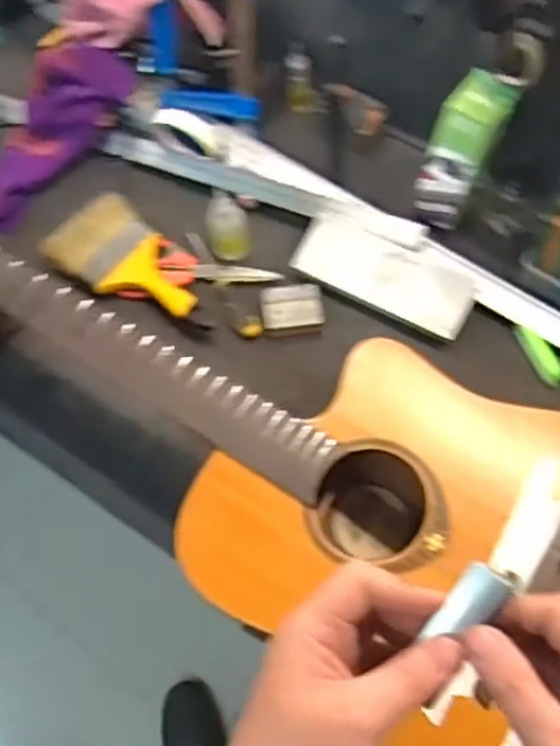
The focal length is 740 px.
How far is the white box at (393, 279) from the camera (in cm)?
82.5
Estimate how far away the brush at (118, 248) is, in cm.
86.5
